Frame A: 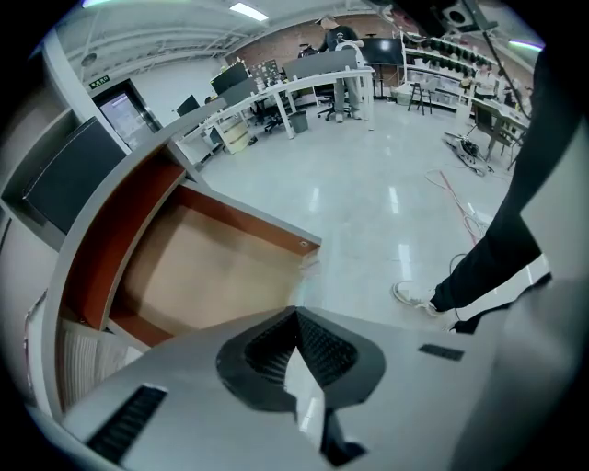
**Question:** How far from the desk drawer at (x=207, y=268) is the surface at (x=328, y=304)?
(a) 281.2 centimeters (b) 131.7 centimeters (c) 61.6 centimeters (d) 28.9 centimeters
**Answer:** c

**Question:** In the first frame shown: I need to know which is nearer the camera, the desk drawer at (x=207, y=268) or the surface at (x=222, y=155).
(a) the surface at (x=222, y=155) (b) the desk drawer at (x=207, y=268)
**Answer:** b

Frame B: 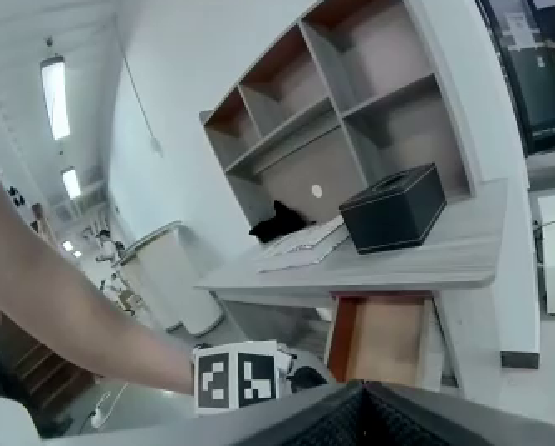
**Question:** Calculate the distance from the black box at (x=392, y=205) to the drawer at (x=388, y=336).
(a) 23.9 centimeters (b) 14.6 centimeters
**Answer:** a

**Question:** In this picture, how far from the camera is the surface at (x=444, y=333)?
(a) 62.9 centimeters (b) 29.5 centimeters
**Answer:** b

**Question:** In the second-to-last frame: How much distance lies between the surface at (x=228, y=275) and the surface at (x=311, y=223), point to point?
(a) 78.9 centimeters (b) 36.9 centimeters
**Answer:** a

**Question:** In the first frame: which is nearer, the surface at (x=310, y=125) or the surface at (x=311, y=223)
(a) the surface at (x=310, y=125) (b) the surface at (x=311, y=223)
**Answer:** b

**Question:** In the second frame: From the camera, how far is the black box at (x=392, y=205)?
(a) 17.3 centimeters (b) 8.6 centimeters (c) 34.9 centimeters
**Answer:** c

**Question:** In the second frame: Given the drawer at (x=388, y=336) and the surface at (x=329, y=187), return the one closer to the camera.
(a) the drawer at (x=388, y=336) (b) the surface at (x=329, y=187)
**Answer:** a

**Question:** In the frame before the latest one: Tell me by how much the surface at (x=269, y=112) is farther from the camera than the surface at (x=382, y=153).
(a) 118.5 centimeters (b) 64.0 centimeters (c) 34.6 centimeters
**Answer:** a

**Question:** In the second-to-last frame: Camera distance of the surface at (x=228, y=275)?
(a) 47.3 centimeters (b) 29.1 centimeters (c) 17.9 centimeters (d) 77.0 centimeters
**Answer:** c

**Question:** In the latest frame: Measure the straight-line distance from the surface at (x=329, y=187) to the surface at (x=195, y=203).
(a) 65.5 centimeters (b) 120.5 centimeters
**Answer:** b

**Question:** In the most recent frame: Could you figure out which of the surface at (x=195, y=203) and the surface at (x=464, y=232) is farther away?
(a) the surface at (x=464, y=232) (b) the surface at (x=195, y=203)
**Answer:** b

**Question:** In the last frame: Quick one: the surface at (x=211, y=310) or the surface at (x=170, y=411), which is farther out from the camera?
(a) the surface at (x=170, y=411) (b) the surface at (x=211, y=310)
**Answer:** b

